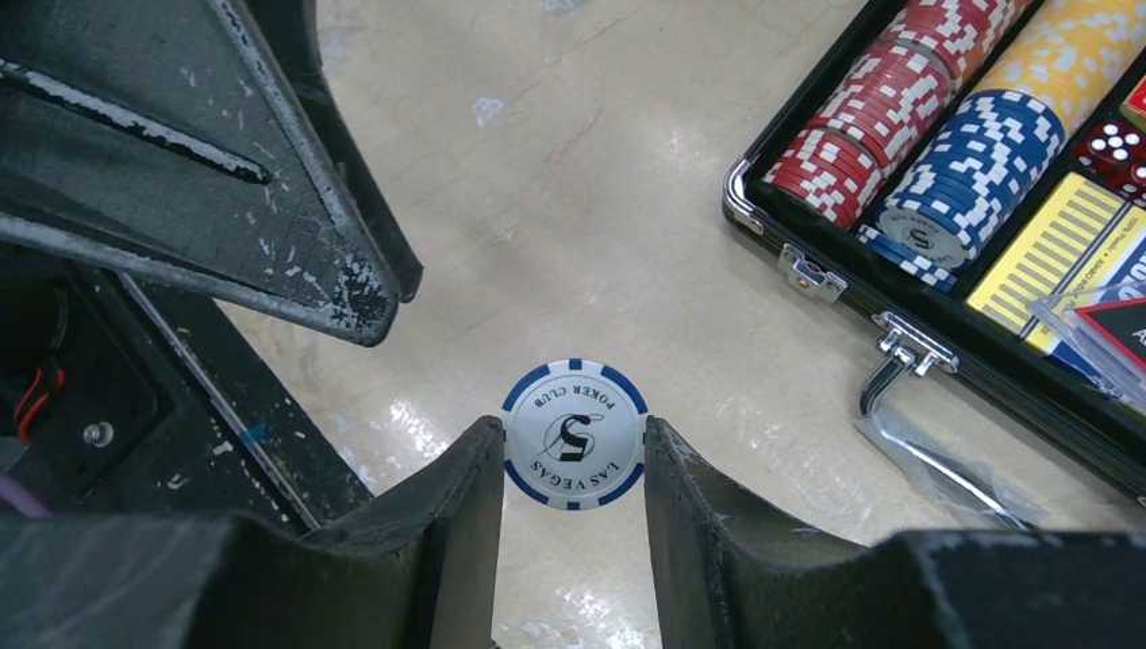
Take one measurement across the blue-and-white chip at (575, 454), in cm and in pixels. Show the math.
Physical span: about 4.0 cm
Edge pixels: (575, 358), (575, 509)
Span in the image = 509 - 358 = 151 px
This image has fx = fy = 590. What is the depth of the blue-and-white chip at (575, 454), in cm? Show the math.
Distance = focal length * physical span / span in the image = 590 * 4.0 / 151 = 15.6 cm
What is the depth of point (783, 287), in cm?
26.3
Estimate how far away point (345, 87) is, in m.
0.334
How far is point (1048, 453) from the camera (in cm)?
22.9
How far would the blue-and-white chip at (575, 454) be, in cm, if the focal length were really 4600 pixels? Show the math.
Distance = focal length * physical span / span in the image = 4600 * 4.0 / 151 = 121.9 cm
